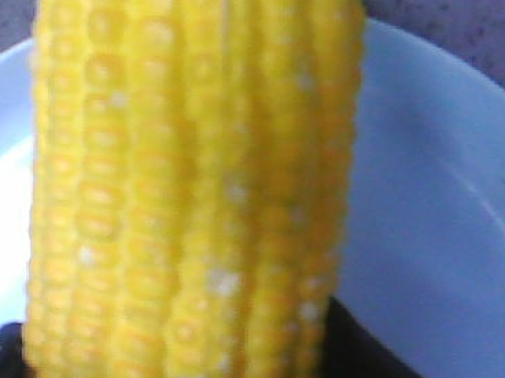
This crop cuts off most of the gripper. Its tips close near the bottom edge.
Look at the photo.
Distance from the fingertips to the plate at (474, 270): 7.7 cm.
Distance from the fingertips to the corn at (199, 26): 5.9 cm.
